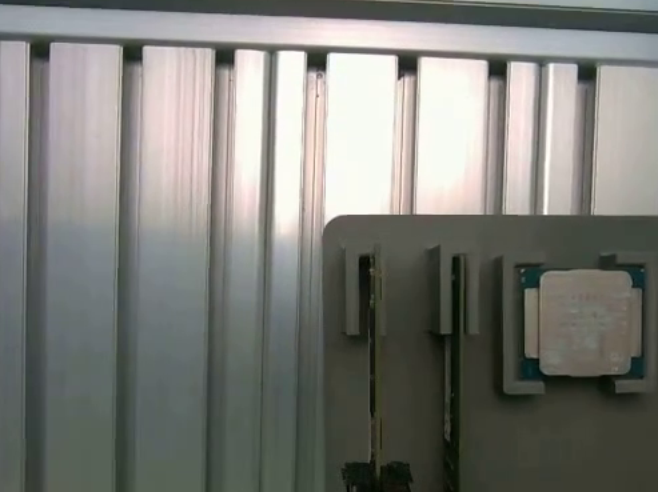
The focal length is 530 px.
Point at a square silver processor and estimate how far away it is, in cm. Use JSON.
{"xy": [589, 310], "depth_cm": 21.3}
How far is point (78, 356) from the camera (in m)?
0.229
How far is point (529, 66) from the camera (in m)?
0.232
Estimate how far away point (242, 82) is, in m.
0.229
